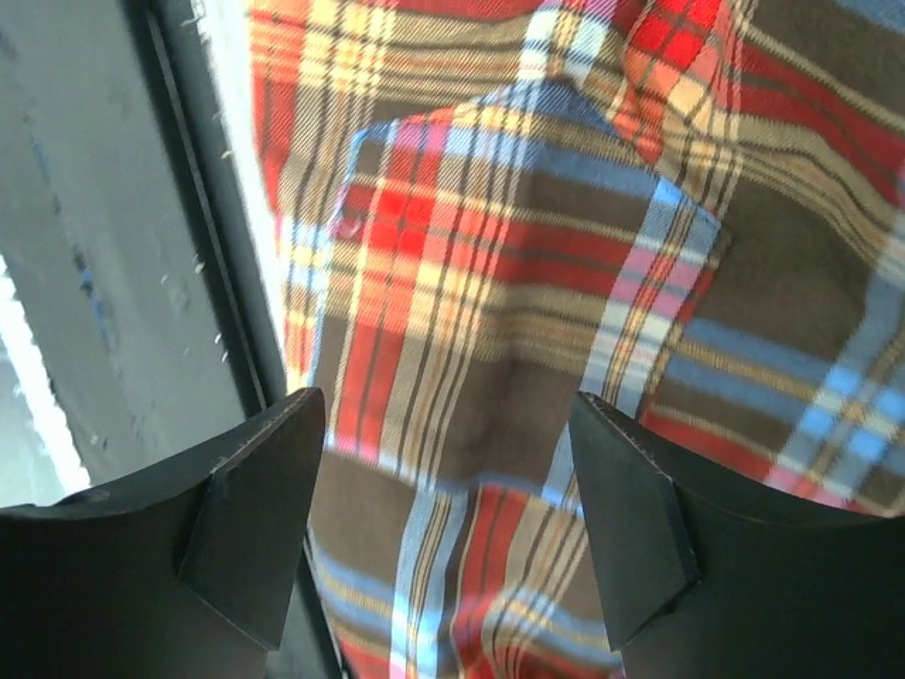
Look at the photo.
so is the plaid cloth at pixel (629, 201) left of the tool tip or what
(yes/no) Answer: no
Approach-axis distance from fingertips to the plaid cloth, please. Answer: approximately 4.7 cm
